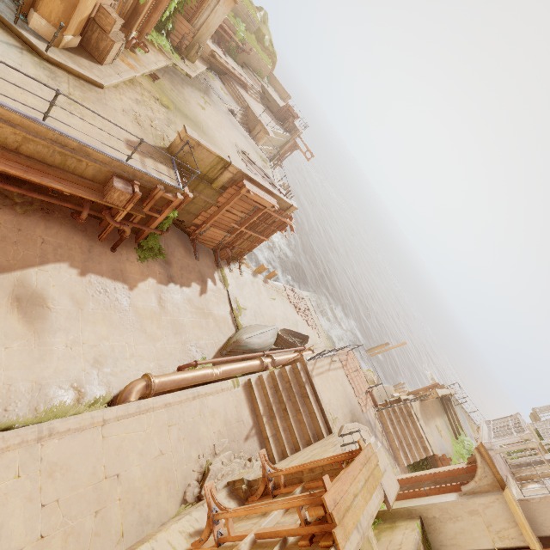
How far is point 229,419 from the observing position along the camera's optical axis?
354 inches

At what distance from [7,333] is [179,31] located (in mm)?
19261

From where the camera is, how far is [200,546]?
17.4 ft

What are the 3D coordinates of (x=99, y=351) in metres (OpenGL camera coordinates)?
(-5.31, -2.32, -8.31)

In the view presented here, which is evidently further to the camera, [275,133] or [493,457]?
[275,133]

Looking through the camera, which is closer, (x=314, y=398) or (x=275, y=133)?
(x=314, y=398)

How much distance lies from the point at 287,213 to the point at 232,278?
524 cm

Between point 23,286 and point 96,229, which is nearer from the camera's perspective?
point 23,286

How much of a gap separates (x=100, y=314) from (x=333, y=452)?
827 centimetres

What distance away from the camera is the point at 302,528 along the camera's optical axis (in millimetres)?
4230

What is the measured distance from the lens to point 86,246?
365 inches

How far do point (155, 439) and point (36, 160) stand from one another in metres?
7.92

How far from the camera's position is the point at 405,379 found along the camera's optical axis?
4844 centimetres

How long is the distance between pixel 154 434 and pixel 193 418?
1.27 metres

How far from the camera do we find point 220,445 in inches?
324

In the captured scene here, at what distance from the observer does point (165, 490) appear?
259 inches

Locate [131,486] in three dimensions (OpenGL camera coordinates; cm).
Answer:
(-318, -471, -612)

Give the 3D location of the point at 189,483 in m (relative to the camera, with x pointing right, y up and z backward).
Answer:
(-2.19, -5.34, -7.05)

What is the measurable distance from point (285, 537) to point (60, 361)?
6.82 meters

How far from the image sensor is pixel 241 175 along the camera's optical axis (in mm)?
12984

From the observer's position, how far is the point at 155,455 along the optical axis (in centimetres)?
680

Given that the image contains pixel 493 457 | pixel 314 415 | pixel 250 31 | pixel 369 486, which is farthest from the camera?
pixel 250 31

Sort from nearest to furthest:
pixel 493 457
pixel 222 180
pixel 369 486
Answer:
pixel 369 486, pixel 493 457, pixel 222 180
